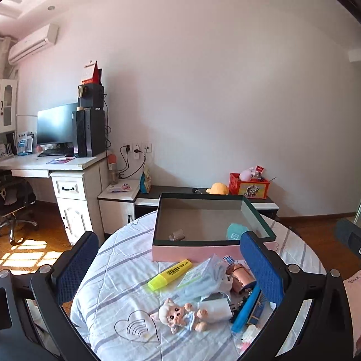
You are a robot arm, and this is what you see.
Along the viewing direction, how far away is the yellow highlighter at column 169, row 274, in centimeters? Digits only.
28.8
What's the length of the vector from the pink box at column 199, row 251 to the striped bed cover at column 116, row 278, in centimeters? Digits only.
17.6
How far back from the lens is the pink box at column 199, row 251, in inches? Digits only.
13.0
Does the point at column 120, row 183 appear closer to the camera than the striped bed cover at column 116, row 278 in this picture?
No
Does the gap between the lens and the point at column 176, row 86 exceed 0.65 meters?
Yes
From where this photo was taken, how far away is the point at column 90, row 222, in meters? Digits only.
1.111
